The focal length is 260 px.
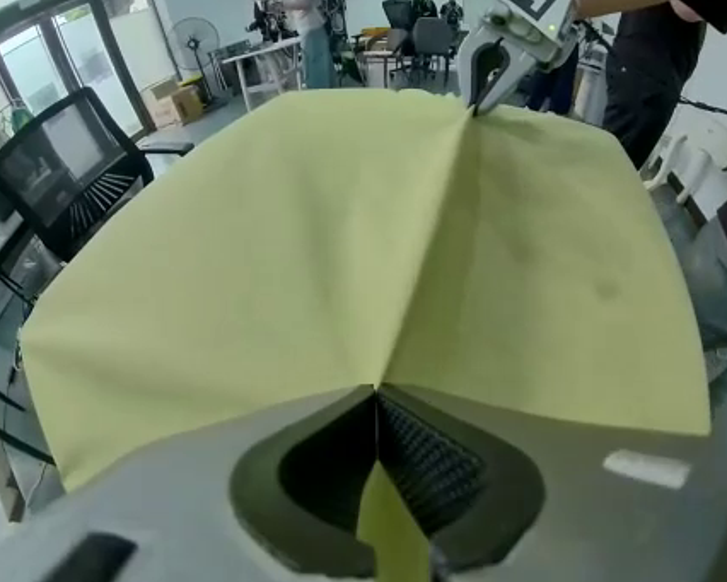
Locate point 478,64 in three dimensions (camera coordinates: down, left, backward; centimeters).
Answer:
(-29.8, -15.4, -24.7)

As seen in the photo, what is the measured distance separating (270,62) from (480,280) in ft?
7.956

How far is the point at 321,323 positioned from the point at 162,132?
4.618 metres

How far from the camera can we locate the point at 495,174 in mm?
209

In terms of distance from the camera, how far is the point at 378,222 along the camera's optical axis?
0.191 m

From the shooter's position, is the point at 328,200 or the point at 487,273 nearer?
the point at 487,273

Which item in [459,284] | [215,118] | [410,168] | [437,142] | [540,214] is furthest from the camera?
[215,118]

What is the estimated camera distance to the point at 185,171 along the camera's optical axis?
12.52 inches

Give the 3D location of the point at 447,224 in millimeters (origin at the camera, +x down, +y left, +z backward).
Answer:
(-49, -63, -180)

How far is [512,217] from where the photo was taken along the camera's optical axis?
0.182 m

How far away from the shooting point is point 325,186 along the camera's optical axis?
220 millimetres

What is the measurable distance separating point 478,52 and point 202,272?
0.403 meters

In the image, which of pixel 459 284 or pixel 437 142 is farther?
pixel 437 142

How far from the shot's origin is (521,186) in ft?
0.654

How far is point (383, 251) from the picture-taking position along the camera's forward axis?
17.5 centimetres

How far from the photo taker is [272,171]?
24.1 cm

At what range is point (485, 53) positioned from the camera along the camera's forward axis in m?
0.235

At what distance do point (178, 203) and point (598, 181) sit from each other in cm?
43.6

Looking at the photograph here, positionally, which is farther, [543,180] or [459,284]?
[543,180]

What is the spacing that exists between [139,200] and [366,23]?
8319 millimetres

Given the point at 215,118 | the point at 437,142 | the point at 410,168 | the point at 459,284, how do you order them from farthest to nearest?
the point at 215,118 → the point at 437,142 → the point at 410,168 → the point at 459,284

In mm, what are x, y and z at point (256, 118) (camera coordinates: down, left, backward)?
(-317, 202, -398)

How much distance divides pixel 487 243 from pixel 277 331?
0.505ft
